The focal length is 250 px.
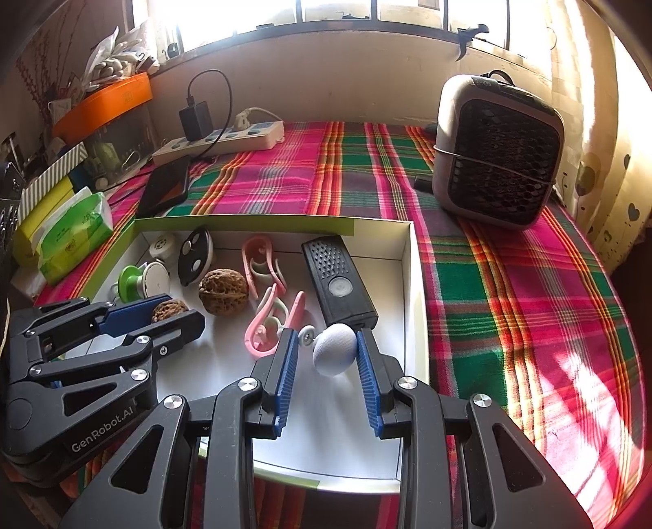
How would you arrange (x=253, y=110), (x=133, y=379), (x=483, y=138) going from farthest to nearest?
(x=253, y=110) > (x=483, y=138) > (x=133, y=379)

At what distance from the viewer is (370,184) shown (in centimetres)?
24.9

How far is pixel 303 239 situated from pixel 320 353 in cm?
8.7

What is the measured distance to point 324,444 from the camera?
102mm

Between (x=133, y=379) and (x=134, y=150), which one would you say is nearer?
(x=133, y=379)

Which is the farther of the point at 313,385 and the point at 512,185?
the point at 512,185

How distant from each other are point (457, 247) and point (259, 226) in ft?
0.51

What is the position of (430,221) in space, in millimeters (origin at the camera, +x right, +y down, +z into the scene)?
(94, -46, 207)

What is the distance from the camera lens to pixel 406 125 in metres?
0.39

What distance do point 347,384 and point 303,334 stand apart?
0.119ft

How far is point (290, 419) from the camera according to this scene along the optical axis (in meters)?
0.11

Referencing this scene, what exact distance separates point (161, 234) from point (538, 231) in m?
0.38

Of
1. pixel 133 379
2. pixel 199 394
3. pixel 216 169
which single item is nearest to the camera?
pixel 133 379

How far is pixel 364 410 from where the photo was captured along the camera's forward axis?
113 mm

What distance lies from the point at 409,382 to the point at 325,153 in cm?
31.3

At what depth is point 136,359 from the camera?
8.5 centimetres

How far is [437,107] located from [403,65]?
0.356 feet

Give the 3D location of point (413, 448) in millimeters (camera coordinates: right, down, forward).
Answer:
(23, 46, 51)

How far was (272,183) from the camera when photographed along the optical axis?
26.1cm

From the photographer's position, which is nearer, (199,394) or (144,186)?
(199,394)

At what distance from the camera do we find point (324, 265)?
0.15 m

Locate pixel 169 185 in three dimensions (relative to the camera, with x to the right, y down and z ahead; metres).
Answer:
(-0.209, -0.119, 0.277)

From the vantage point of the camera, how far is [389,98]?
0.39 metres
